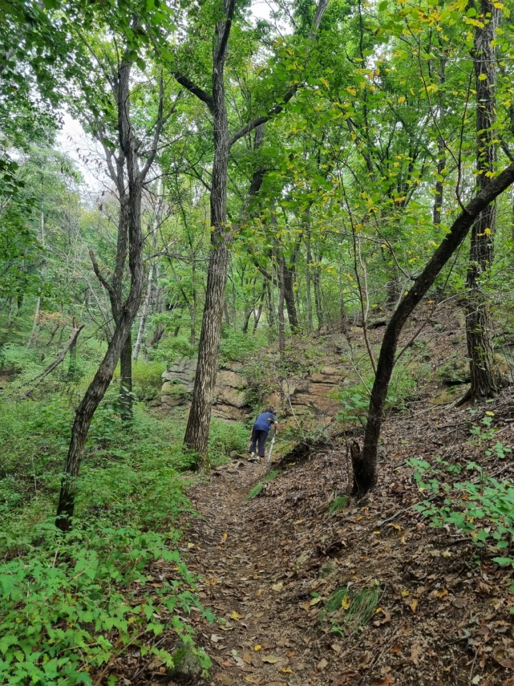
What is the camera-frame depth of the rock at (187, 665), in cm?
280.3
